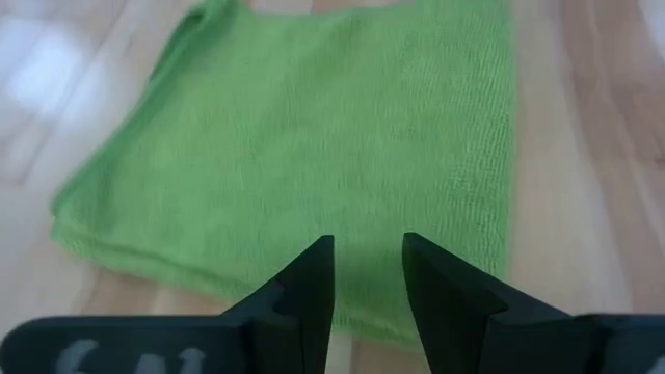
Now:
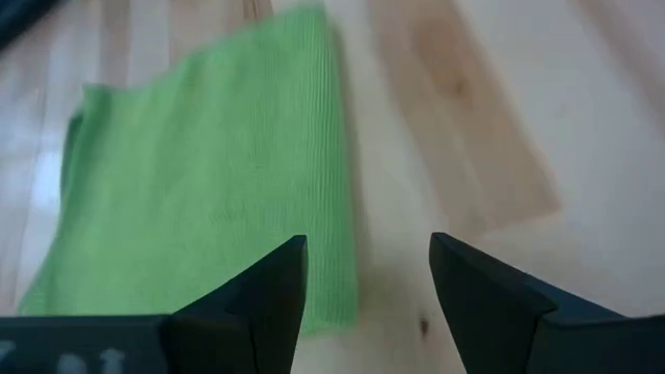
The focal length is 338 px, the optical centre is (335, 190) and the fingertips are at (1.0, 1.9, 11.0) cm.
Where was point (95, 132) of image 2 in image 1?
[203, 36]
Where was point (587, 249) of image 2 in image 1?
out of view
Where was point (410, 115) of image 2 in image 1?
[600, 165]
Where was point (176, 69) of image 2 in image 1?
[323, 16]
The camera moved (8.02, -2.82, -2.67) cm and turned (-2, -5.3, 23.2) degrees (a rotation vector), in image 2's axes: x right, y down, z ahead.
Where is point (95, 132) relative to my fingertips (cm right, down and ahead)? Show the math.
Match in image 1: (203, 36)
Lens distortion: small
Without the rotation = (203, 36) rotated by (2, 5.3, -23.2) degrees = (185, 85)
Disparity in x = 185 - 95 = 90 px
Pixels from centre = 185 - 335 = -150 px
Depth = (focal length * move right - pixels from centre * move ahead) / disparity = (338 * 8.02 - (-150) * (-2.67)) / 90 = (2710.76 - 400.5) / 90 = 2310.26 / 90 = 25.7 cm
Right of the camera: about -18.5 cm
Down from the camera: about -4.5 cm
Offset = (right, down, depth) - fingertips = (-18.5, -4.5, 25.7) - (1.0, 1.9, 11.0) = (-19.5, -6.4, 14.7) cm
Would the fingertips close on that exact spot? no
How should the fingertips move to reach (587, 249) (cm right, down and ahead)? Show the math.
Match in image 1: out of view, so can't triangulate
Depth by eye: about 11.8 cm
Right of the camera = (x - centre x) * depth / focal length = (587 - 335) * 11.8 / 338 = 8.8 cm
Down from the camera = (y - centre y) * depth / focal length = (249 - 190) * 11.8 / 338 = 2.1 cm
Offset = (right, down, depth) - fingertips = (8.8, 2.1, 11.8) - (1.0, 1.9, 11.0) = (7.8, 0.2, 0.8) cm
Would the fingertips close on that exact spot? no
